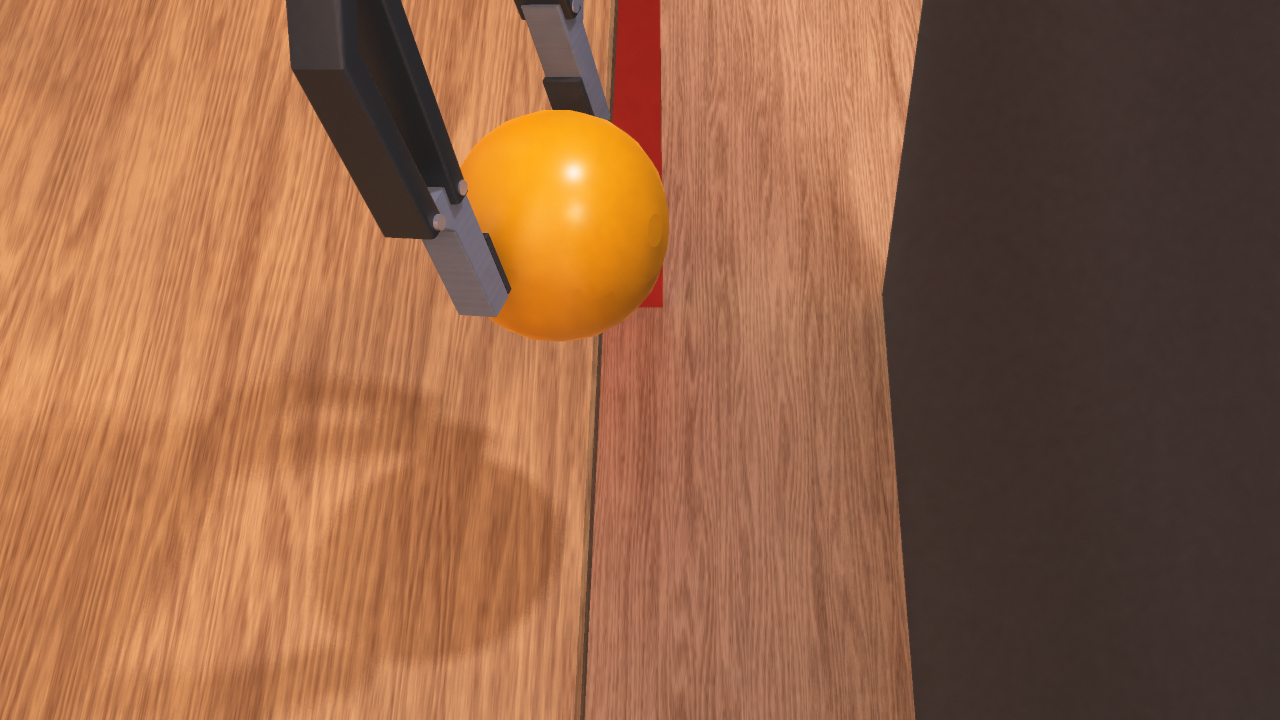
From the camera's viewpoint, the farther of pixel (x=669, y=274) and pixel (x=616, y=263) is pixel (x=669, y=274).
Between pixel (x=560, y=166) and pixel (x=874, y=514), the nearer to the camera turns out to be pixel (x=560, y=166).
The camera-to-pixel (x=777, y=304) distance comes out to 1812 mm.
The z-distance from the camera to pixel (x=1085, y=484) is 880 mm.
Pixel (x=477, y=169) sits 550 mm from the camera.
